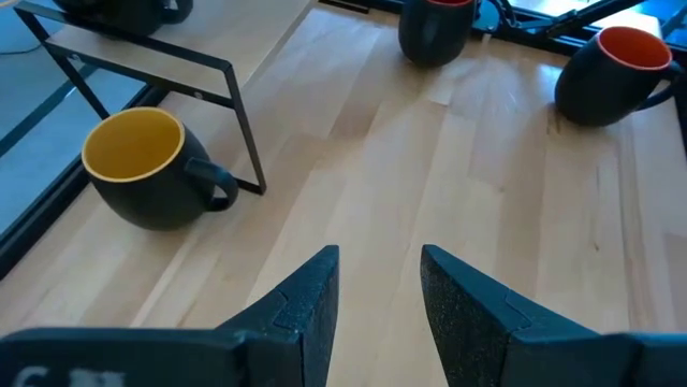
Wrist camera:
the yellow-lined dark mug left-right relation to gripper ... left
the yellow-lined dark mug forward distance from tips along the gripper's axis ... 18.9 centimetres
